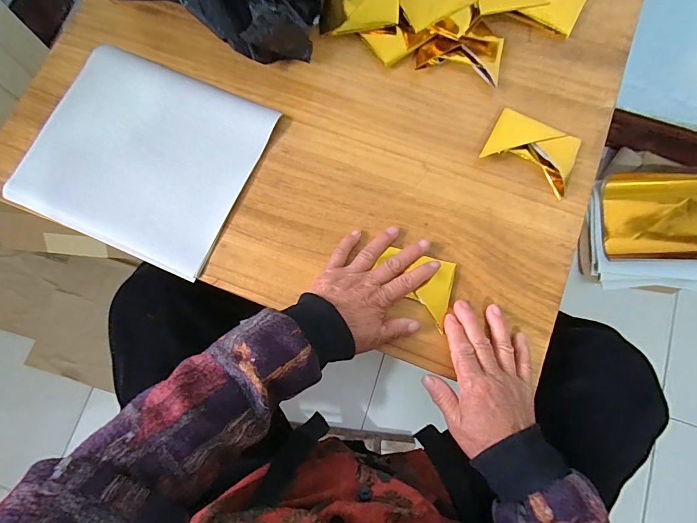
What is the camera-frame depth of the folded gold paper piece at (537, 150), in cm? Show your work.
Opposite edges: (491, 130), (572, 171)
Actual size across the view ≈ 10.3 cm
Size in pixels = √((572 - 491)² + (171 - 130)²) = 91 px
Focal length ≈ 370 px
Depth = focal length · actual size / size in pixels = 370 · 10.3 / 91 = 41.9 cm
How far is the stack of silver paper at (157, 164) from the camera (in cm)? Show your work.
Opposite edges: (47, 117), (237, 200)
Actual size across the view ≈ 24.3 cm
Size in pixels = √((237 - 47)² + (200 - 117)²) = 207 px
Depth = focal length · actual size / size in pixels = 370 · 24.3 / 207 = 43.4 cm
